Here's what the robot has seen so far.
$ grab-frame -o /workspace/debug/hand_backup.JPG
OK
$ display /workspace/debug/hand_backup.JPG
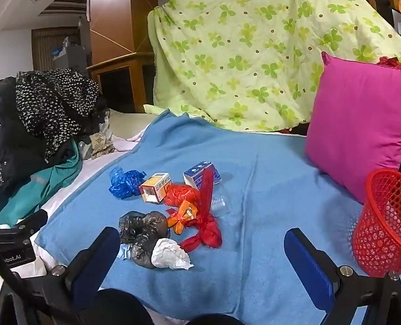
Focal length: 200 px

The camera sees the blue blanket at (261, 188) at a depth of 491 millimetres.
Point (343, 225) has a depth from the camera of 347 millimetres.
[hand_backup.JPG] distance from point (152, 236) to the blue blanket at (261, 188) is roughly 300 millimetres
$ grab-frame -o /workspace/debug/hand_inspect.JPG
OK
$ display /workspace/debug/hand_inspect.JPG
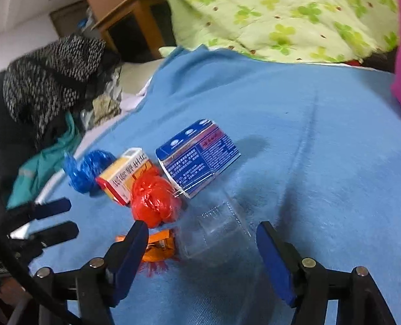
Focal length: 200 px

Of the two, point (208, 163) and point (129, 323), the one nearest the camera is point (129, 323).
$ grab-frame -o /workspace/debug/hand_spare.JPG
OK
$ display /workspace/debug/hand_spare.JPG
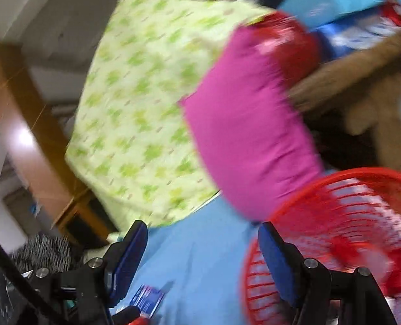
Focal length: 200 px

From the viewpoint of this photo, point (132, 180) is 1143 millimetres away.
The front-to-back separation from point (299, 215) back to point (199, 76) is 406 millimetres.
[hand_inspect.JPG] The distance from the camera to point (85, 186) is 304 millimetres.
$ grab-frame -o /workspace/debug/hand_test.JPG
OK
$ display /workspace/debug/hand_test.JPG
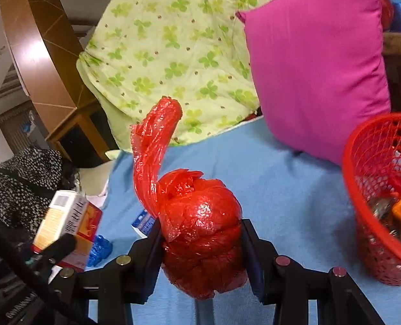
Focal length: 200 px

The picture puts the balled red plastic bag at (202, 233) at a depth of 97 millimetres.
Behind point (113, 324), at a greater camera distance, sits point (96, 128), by 1062 millimetres.
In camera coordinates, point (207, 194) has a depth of 115 millimetres.
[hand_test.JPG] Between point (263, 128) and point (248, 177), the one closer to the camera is point (248, 177).
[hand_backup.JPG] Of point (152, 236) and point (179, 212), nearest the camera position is point (152, 236).
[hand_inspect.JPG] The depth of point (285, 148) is 240 millimetres.
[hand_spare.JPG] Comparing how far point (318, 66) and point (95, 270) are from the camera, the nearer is point (95, 270).
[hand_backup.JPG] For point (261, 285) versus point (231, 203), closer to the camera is point (261, 285).
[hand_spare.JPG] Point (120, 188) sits 1114 millimetres from the camera.
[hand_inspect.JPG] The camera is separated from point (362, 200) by 147 millimetres.
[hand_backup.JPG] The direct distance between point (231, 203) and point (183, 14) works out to 1209 millimetres.
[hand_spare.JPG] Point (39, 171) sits 1058 millimetres from the camera.
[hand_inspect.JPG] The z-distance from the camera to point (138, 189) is 214 millimetres.
